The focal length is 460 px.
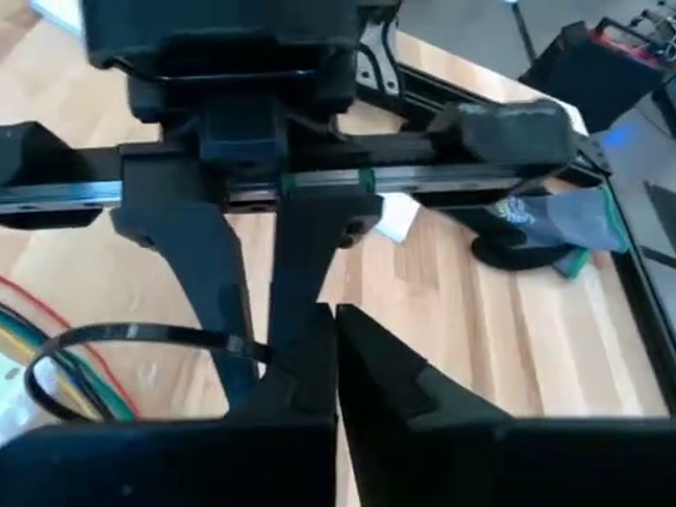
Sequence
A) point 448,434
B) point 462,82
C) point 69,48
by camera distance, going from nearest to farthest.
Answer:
point 448,434 < point 69,48 < point 462,82

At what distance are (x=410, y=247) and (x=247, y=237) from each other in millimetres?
147

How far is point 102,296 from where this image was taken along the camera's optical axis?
27.3 cm

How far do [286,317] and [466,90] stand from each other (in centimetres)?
50.5

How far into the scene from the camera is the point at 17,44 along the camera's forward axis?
347mm

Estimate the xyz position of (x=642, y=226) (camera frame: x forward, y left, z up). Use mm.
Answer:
(2202, -1383, 125)

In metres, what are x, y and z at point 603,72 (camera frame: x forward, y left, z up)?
(2.149, -1.185, 0.812)

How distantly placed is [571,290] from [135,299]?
1.317ft

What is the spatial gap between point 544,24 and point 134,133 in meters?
3.322

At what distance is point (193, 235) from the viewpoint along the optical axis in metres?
0.119

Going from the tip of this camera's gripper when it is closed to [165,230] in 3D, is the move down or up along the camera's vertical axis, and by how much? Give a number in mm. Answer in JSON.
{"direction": "up", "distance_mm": 25}

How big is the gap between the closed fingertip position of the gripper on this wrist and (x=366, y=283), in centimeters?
25.8

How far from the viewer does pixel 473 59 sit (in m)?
2.460

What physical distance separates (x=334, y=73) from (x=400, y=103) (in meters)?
0.401

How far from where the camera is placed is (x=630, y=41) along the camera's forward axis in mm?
2192

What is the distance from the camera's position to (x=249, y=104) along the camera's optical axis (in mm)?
118

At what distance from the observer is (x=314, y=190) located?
0.403 ft

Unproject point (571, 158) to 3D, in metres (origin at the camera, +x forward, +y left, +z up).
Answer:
(0.124, -0.060, 0.025)

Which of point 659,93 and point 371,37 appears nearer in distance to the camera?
point 371,37

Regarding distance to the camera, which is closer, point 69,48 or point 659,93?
point 69,48

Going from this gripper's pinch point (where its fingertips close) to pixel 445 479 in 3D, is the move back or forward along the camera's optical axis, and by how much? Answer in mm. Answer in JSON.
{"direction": "back", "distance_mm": 59}

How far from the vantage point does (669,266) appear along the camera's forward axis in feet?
6.951

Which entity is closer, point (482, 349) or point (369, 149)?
point (369, 149)

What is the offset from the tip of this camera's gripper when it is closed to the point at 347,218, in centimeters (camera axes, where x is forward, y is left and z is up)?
(1.6, -0.2, 2.8)

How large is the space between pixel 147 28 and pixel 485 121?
8.5 centimetres

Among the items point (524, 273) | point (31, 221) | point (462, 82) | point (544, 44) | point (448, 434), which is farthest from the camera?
point (544, 44)

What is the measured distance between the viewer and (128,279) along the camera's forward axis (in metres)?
0.286
